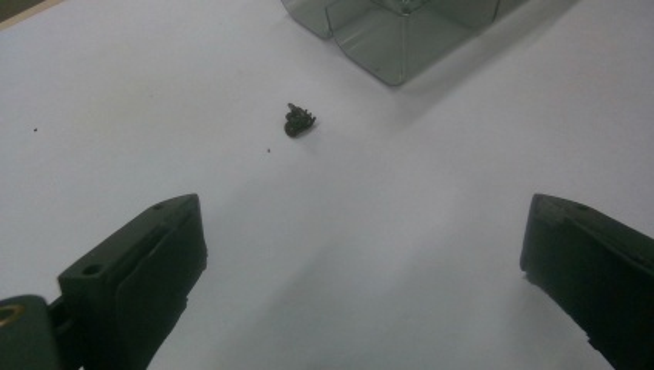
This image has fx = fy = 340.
Identify the one closer to the camera: pixel (134, 159) or pixel (400, 190). -> pixel (400, 190)
i need the depth for pixel (230, 236) -> 14.6 centimetres
Guess how far pixel (296, 261) is from the lens. -> 13.4 centimetres
I want to know how far pixel (620, 117) is from the camera. -> 14.2 centimetres
distance from camera to pixel (99, 113)? -> 20.9 centimetres
How much distance separates the camera from pixel (93, 121)? -> 20.6 centimetres
